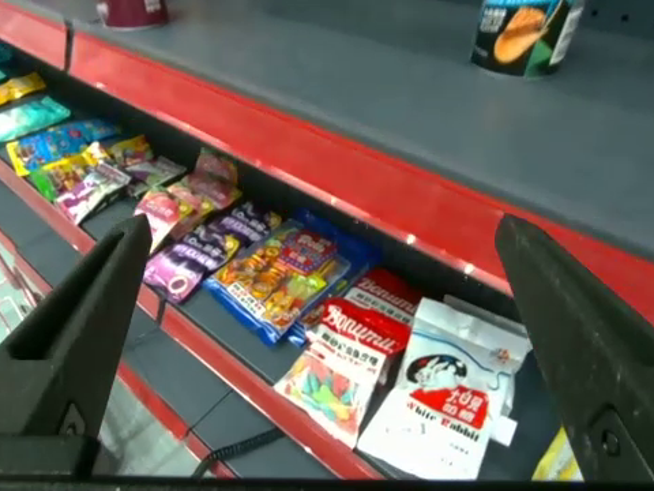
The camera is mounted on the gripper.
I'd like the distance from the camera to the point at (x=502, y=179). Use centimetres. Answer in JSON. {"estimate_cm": 23.5}
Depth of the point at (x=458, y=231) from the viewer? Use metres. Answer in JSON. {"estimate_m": 0.235}
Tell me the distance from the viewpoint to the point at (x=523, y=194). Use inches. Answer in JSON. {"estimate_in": 8.9}
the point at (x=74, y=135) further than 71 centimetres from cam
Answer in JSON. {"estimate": true}
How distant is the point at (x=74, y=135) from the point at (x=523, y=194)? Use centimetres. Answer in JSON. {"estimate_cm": 106.6}
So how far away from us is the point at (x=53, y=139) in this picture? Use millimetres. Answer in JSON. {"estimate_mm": 972}
